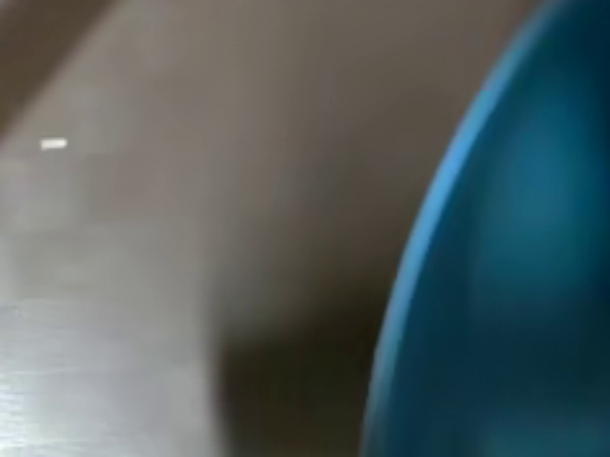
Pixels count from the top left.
Q1. Give me the depth of the dark blue plate at pixel <502, 398>. [cm] Digits only.
A1. 13.8

Q2. Say how far the dark blue plate at pixel <502, 398> is from pixel <37, 307>. [cm] Digits only.
A2. 7.9

Q3. Is pixel <76, 55> less than 9 cm out from the lens? Reply YES or NO.
A3. NO.

Q4. Work out how far pixel <37, 307> is from the camera's viewpoint. [cm] Digits only.
A4. 14.3

